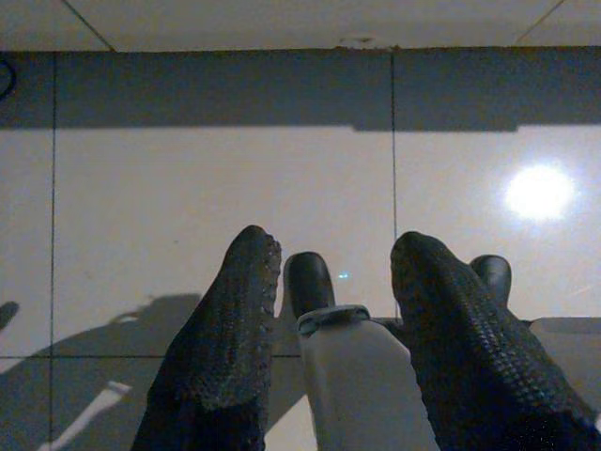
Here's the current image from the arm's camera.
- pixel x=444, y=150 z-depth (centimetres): 61.2
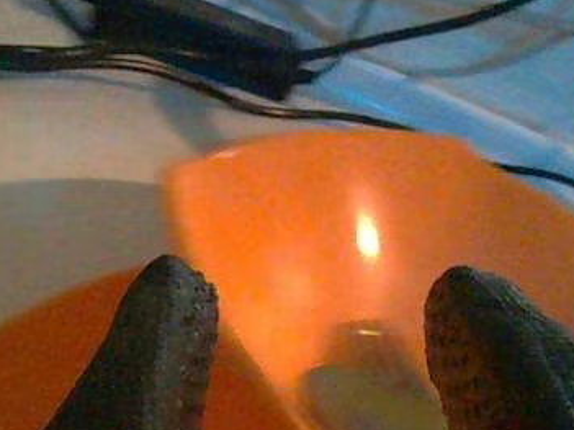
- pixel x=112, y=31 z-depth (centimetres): 38.4
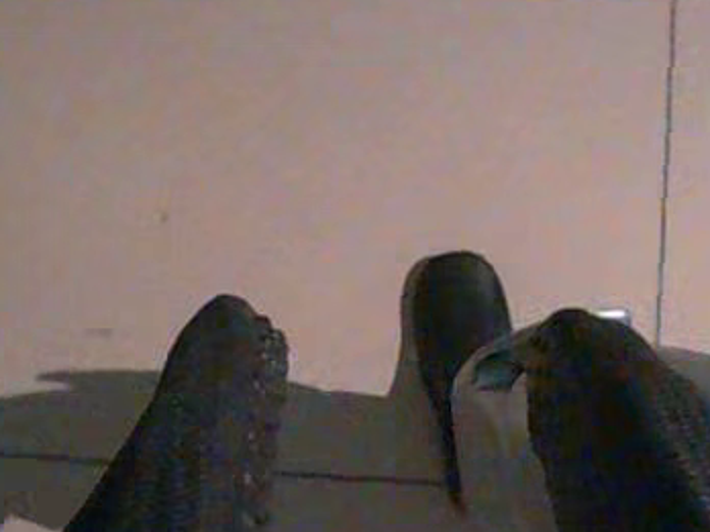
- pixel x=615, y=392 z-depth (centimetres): 8.0
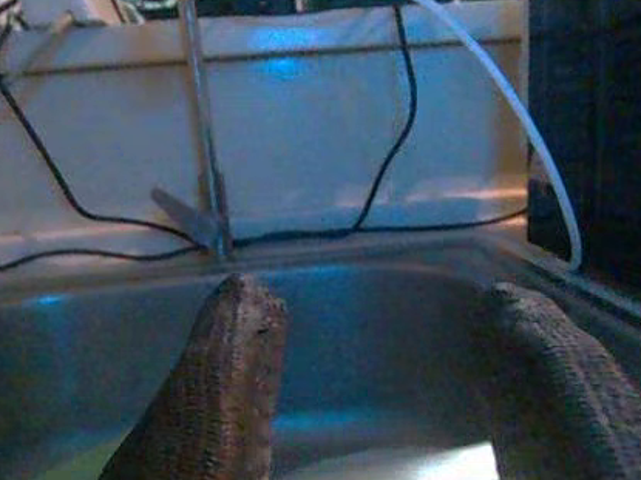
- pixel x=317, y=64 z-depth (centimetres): 62.2
